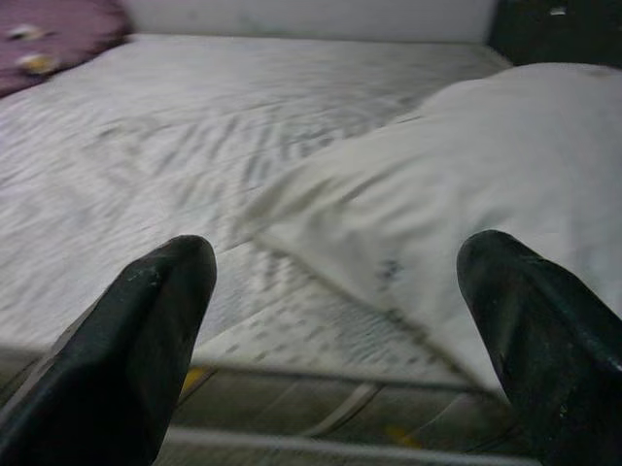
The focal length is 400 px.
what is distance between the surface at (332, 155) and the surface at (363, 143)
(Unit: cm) Roughly 3.4 cm
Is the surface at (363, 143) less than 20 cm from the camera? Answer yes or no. No
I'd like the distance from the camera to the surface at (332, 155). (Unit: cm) Roughly 40.6 cm
